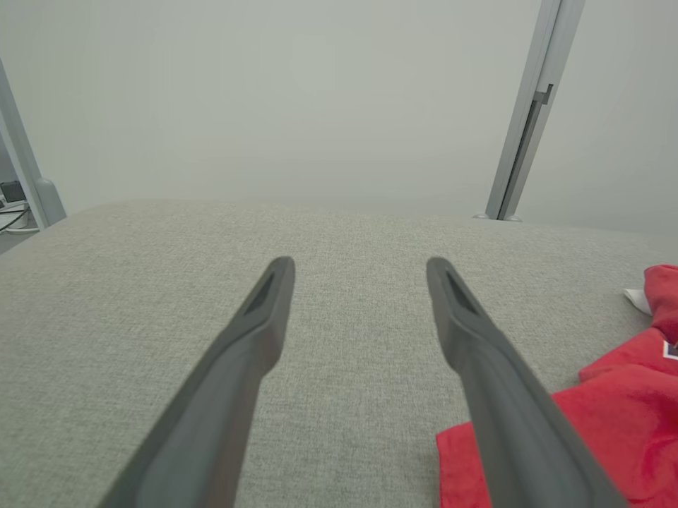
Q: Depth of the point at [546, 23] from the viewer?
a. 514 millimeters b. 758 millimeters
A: a
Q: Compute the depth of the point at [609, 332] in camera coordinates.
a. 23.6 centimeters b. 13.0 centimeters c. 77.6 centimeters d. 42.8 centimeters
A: a
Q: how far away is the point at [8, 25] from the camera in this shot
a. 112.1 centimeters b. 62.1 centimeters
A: b
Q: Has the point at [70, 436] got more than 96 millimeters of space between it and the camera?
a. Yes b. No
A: a
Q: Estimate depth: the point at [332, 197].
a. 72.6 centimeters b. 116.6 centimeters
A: a
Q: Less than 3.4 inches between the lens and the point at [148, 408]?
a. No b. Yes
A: a
